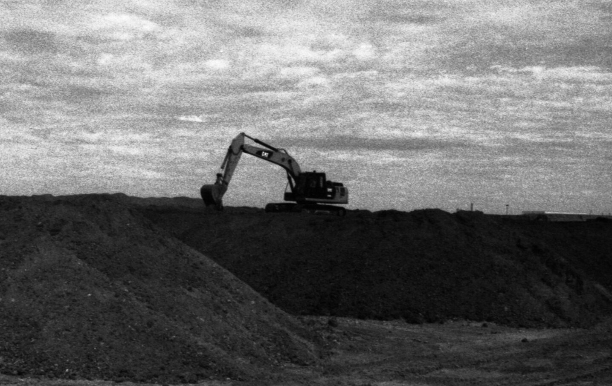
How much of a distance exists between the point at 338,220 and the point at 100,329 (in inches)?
761

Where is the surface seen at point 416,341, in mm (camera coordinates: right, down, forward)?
(3022, 4060, 23078)

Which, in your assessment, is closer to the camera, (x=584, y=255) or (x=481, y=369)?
(x=481, y=369)

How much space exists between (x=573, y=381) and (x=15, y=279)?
12274mm

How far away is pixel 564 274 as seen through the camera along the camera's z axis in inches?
1237

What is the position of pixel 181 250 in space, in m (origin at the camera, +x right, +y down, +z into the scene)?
(-3.28, 1.51, 21.66)

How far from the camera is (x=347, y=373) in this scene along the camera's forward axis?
18209mm

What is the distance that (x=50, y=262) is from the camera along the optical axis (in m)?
18.6

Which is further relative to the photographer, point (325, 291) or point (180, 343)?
point (325, 291)

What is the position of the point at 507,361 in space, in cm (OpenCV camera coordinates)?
(489, 408, 2064)

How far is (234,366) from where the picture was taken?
17269 mm

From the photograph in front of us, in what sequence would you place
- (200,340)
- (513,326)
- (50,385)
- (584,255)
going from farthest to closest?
(584,255)
(513,326)
(200,340)
(50,385)

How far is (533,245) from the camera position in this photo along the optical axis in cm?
3292

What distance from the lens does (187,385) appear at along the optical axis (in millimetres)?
16026

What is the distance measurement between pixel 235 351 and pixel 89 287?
3486mm

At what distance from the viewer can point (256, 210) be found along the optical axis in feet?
155

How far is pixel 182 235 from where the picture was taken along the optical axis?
39807 mm

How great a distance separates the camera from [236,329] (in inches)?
751

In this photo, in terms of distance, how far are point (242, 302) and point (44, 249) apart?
16.2 ft

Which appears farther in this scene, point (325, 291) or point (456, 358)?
point (325, 291)

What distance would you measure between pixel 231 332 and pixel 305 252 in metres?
13.9

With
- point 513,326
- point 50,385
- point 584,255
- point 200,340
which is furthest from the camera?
point 584,255

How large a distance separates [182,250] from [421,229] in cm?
1328
